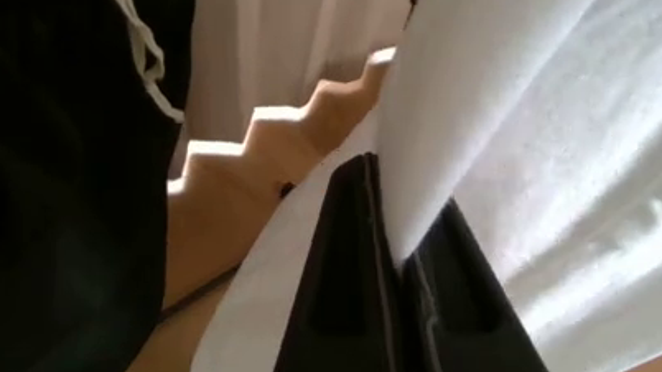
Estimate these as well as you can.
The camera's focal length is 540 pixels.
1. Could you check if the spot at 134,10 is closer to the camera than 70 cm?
Yes.
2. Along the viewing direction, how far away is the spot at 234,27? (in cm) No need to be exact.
111
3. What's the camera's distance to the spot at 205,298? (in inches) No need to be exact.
50
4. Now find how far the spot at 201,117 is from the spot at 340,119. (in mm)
449
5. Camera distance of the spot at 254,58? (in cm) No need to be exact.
122
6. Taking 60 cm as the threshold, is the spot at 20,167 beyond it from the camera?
No.
